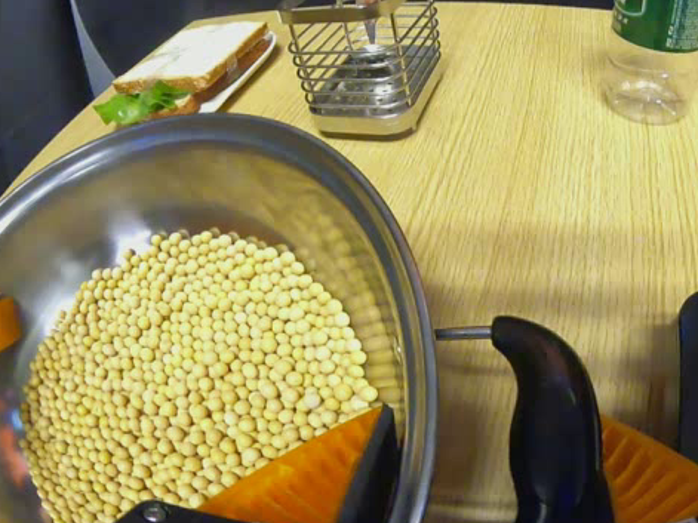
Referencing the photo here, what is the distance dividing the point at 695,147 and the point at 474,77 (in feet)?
0.56

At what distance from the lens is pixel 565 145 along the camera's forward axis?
258 millimetres

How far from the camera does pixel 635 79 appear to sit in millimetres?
245

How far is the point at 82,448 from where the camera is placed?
0.642 feet

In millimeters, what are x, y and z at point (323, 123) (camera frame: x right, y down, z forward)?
(-20, -105, 319)

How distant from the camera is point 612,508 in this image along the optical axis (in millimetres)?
73

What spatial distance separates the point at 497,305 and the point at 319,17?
0.23 m

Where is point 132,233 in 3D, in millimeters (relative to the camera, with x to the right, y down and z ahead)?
(-124, -17, 256)

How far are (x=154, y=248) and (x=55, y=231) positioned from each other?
0.06m

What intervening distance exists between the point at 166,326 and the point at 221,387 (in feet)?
0.17

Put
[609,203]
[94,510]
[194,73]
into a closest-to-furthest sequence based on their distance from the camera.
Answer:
[94,510]
[609,203]
[194,73]

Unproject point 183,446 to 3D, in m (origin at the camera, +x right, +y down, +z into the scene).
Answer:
(-0.072, 0.085, 0.179)

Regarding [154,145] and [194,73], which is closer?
[154,145]

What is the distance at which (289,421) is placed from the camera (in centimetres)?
17.8

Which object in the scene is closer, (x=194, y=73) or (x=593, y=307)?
(x=593, y=307)

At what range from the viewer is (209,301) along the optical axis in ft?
0.76

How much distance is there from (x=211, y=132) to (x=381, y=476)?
0.18m

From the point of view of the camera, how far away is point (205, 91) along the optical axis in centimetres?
40.4

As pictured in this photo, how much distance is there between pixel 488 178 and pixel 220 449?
8.10 inches

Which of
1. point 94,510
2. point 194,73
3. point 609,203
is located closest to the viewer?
point 94,510

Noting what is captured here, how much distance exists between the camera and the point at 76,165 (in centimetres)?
22.9

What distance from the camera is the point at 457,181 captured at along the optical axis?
0.867ft

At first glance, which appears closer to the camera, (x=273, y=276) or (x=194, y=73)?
(x=273, y=276)
